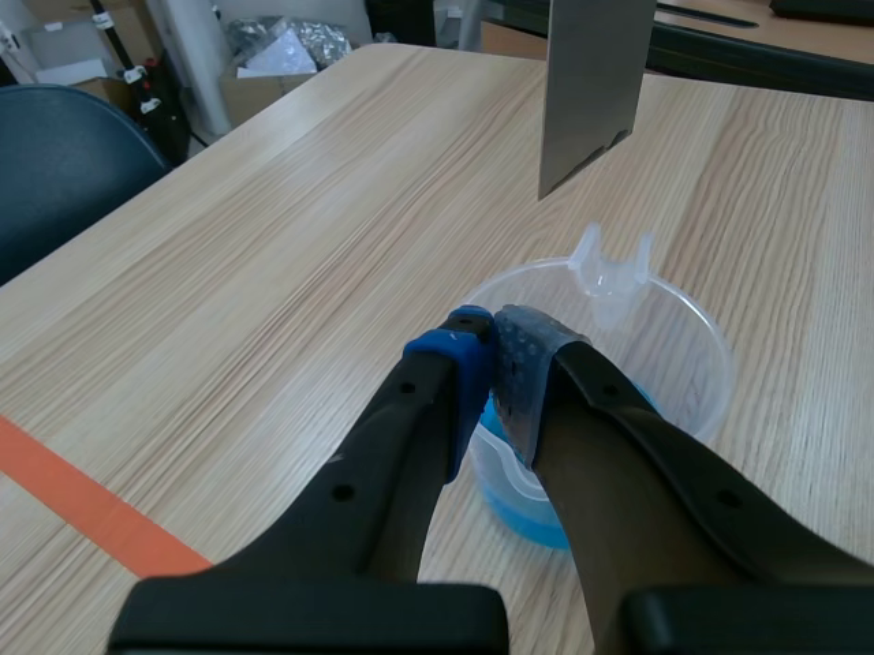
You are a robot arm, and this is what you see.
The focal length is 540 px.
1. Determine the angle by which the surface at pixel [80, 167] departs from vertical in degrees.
32°
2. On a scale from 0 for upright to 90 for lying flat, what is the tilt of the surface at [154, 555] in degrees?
88°
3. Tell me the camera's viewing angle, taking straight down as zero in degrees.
44°
